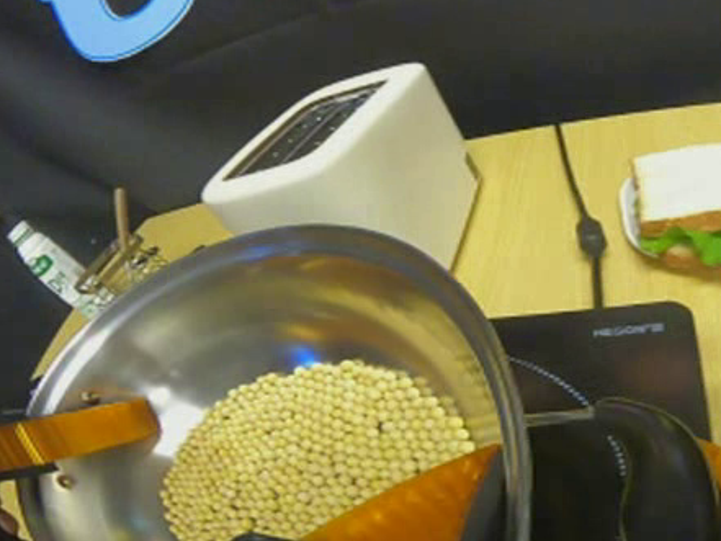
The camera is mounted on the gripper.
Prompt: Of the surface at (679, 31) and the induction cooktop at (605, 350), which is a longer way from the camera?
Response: the surface at (679, 31)

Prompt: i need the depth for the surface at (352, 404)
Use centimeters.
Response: 22.5 cm

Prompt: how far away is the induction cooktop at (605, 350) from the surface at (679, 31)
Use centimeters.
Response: 52.3 cm

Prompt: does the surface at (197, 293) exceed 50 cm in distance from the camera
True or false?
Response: false

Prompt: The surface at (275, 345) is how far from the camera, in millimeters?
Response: 264 mm

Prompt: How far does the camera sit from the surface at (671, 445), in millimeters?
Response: 96 mm

